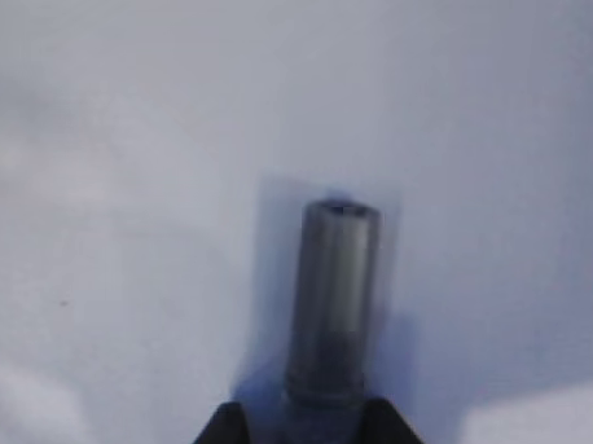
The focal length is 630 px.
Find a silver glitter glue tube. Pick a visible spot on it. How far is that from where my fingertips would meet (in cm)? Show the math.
Where the fingertips would meet: at (297, 419), depth ≈ 12.1 cm
Silver glitter glue tube: at (341, 236), depth ≈ 9.9 cm
Ahead = object depth − fingertip depth = 9.9 − 12.1 = -2.2 cm
Right of the fingertips ≈ 0.7 cm
Down from the fingertips ≈ -3.3 cm
Straight-line distance = √(ahead² + right² + down²) = √((-2.2)² + 0.7² + (-3.3)²) = 4.0 cm
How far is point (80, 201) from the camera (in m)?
0.110
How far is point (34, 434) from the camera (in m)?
0.129
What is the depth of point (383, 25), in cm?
9.5
